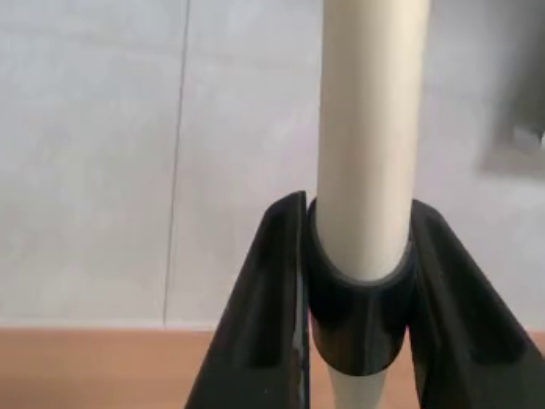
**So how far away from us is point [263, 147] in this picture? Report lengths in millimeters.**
664 millimeters.

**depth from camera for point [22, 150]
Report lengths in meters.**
Around 0.624 meters.

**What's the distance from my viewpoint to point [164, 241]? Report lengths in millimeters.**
Its depth is about 710 millimeters.

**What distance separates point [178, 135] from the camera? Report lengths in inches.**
The depth is 25.3 inches.

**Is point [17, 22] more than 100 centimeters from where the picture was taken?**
no

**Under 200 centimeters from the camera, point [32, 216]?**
yes

